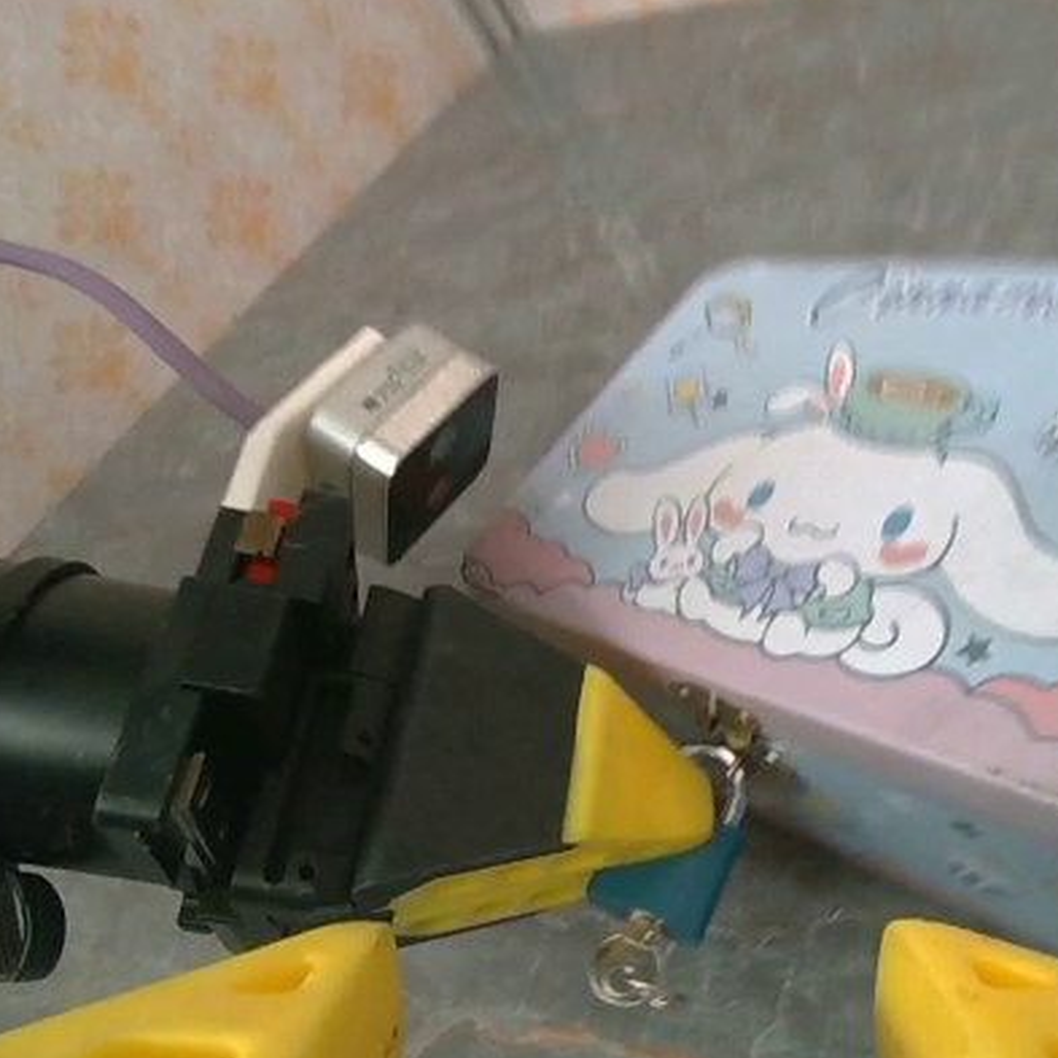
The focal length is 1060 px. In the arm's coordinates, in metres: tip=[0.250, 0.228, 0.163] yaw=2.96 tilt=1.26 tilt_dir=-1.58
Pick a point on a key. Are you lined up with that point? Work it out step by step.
Key: at (631, 965)
Spot straight below the gripper: below the image
Error right in the image ~ -0.079 m
Error up in the image ~ 0.071 m
Image right, in the arm's axes = (cos(yaw), sin(yaw)) = (cos(2.96), sin(2.96)) = (-0.984, 0.181)
Image up, in the arm's axes = (-sin(yaw), cos(yaw)) = (-0.181, -0.984)
Move = error right * image right + error up * image up = -0.079 * (-0.984, 0.181) + 0.071 * (-0.181, -0.984) = (0.065, -0.084) m
New position = tip + move = (0.250, 0.228) + (0.065, -0.084) = (0.315, 0.144) m
Distance to move = sqrt(0.065**2 + (-0.084)**2) = 0.106 m
Lined up (within 0.02 m)? 0.106 >= 0.02, so no
